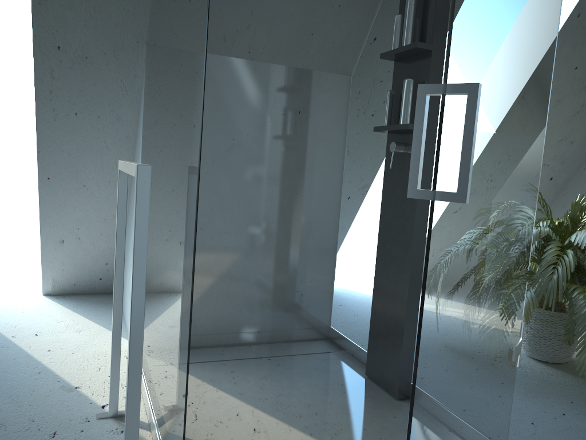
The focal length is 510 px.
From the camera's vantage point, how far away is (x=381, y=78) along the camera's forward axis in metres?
2.31

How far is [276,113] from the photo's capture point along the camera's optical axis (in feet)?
8.02

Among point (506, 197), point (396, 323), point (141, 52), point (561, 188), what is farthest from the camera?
point (561, 188)

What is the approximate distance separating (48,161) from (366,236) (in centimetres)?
157

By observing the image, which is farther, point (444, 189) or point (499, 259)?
point (499, 259)

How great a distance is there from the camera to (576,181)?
3.63m

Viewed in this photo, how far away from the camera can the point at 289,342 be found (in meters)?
2.61

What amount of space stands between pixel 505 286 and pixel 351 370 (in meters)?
1.25

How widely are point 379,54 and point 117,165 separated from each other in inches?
55.1

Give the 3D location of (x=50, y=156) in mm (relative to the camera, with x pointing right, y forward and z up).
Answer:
(-1169, 2442, 307)

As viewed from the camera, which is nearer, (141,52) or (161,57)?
(161,57)

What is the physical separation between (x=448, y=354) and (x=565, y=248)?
189cm

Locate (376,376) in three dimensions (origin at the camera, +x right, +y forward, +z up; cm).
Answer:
(36, 215, -66)

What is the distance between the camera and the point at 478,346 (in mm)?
1001

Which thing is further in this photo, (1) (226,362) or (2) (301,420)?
(1) (226,362)

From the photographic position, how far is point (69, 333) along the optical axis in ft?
8.10

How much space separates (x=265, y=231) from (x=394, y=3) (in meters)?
1.19

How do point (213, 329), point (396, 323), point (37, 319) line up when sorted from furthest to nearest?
point (37, 319) → point (213, 329) → point (396, 323)

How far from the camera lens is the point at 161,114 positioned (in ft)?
5.54

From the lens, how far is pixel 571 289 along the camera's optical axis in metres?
2.21

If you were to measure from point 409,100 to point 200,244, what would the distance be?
3.74 ft

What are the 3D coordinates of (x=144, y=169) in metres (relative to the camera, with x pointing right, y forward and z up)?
(-0.31, 1.08, 0.11)

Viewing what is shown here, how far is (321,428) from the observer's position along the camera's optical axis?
1749mm
